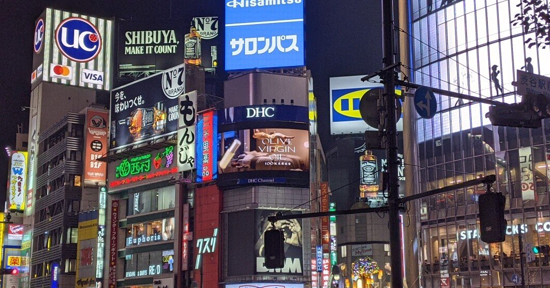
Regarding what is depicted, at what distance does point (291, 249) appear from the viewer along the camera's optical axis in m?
72.2

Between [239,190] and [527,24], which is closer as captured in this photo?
[527,24]

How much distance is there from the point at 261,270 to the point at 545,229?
25455 mm

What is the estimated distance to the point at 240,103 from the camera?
7910 cm

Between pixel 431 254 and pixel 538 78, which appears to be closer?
pixel 538 78

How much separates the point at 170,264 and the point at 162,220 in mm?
4803

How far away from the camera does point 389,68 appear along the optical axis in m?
14.2

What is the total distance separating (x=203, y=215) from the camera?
249 feet

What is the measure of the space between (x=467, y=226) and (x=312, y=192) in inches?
701

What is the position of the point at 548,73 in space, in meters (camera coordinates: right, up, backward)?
(22.39, 5.74, -63.21)

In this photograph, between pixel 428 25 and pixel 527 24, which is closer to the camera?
pixel 527 24

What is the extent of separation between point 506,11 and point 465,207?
56.7 ft

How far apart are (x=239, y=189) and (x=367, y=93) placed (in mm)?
60447

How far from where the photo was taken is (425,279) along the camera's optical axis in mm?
69885

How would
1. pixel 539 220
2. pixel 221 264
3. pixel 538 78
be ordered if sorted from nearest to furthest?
pixel 538 78, pixel 539 220, pixel 221 264

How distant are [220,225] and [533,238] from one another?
94.2ft

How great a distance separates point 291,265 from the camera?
7218 centimetres

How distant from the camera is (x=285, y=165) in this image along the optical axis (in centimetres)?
7326

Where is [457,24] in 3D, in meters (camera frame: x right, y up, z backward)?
(16.46, 10.77, -69.40)

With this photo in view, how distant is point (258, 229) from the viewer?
72850 mm

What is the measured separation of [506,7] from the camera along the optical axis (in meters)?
66.1

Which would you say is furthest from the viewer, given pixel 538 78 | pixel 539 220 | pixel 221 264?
pixel 221 264

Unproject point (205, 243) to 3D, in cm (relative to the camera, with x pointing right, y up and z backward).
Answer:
(-680, -970, -7504)
